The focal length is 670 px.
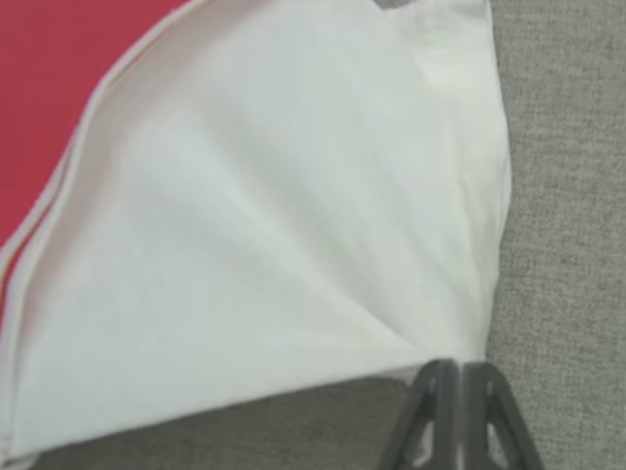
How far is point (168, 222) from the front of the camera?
16.1 cm

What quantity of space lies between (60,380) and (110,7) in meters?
0.116

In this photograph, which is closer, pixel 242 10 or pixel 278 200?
pixel 278 200

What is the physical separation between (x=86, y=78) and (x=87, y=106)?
27mm

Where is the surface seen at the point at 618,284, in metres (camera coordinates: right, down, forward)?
(0.072, 0.011, 0.148)

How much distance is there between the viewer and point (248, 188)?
0.523ft

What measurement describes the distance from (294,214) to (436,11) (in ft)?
0.244

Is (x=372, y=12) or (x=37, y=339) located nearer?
(x=37, y=339)

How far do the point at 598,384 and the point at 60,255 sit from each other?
126mm

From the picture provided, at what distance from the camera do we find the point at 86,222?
166 millimetres

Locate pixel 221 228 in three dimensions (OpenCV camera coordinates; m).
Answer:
(-0.020, -0.001, 0.156)

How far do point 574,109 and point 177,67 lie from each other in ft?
0.336

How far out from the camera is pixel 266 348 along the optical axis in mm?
140

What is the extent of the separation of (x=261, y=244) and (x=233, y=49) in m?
0.057

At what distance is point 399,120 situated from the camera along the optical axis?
16.2 centimetres

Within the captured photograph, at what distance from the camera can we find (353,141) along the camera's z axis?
0.525 feet

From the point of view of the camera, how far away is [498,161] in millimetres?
156

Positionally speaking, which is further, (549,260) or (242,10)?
(242,10)

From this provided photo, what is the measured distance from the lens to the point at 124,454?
0.160 meters

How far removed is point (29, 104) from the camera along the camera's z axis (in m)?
0.201

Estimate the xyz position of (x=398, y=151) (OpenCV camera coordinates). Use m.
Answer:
(0.020, -0.019, 0.156)
